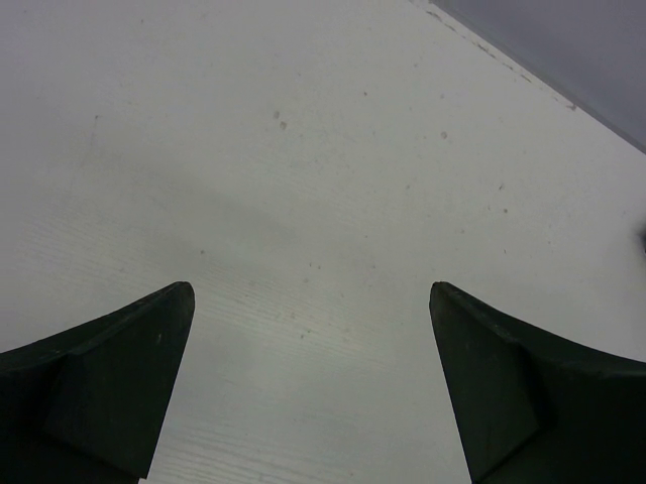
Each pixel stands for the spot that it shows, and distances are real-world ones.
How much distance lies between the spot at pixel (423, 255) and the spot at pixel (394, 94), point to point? 17.2 cm
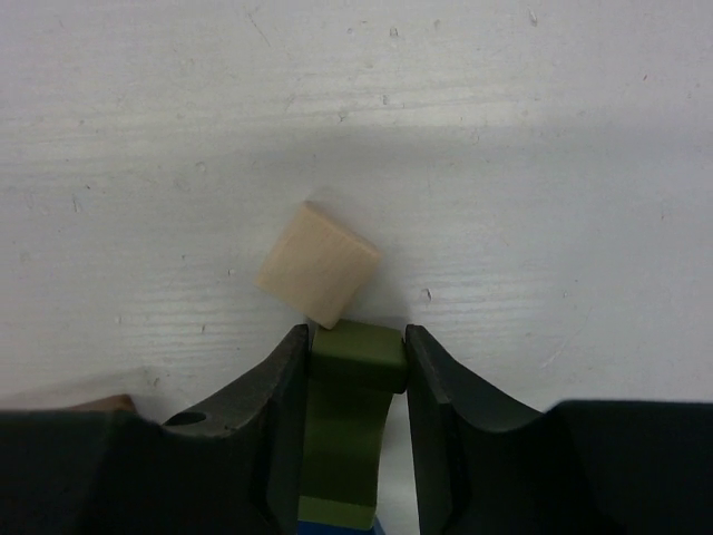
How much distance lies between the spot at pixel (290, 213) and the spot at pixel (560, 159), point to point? 9.0 cm
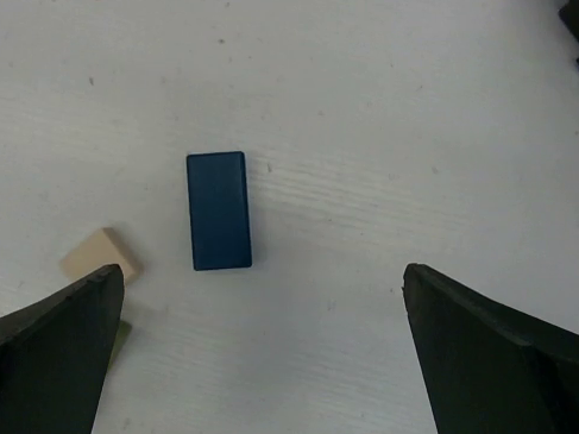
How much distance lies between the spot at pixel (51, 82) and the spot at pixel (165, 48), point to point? 6.8 cm
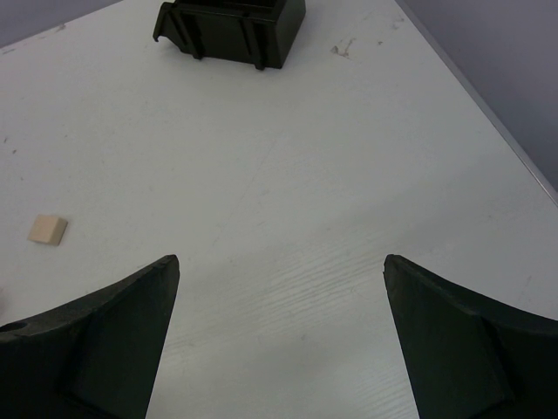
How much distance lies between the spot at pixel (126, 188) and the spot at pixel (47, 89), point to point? 21.6 cm
